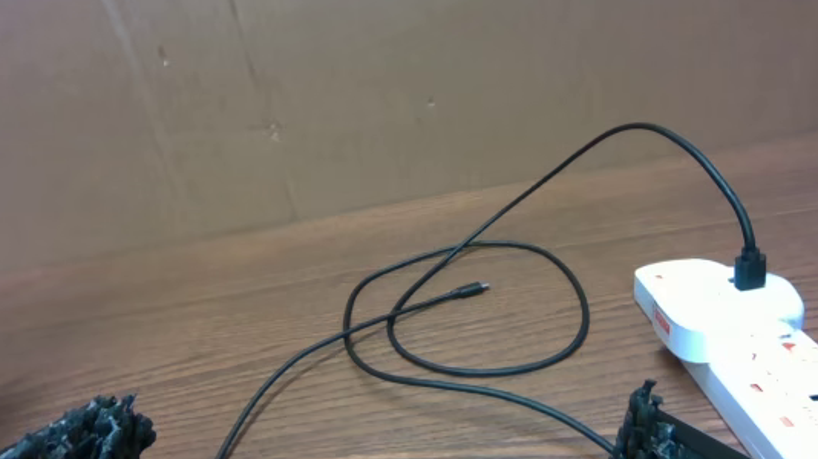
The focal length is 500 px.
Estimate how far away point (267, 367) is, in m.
0.395
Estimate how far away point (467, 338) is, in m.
0.374
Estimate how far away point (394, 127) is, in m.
0.588
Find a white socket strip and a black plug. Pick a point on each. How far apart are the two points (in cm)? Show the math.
White socket strip: pixel (791, 400), depth: about 24.5 cm
Black plug: pixel (749, 262), depth: about 26.8 cm
Gap across the image: about 6.8 cm
Depth gap = 26.8 - 24.5 = 2.3 cm
Total distance = sqrt(gap across the image^2 + depth gap^2) = sqrt(6.8^2 + 2.3^2) = 7.2 cm
